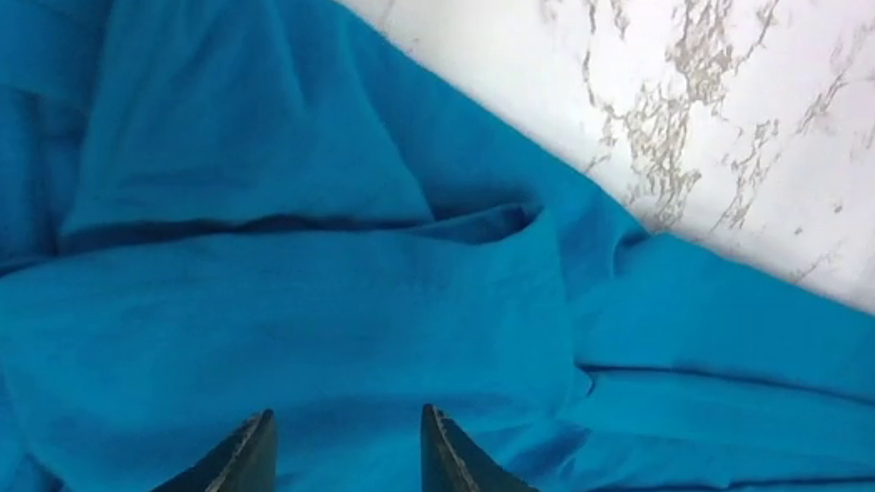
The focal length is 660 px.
(1) I need to know whether the blue cloth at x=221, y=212 is less than 3 cm from the hand's fingertips.
Solution: No.
